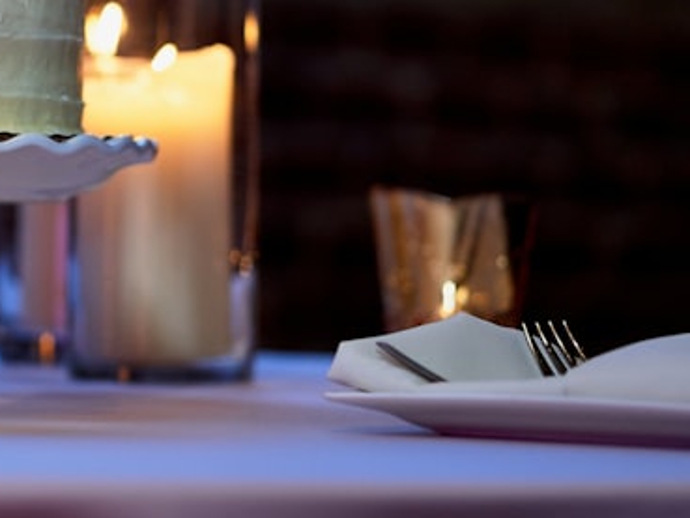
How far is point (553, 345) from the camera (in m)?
1.81
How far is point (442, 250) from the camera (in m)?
2.08
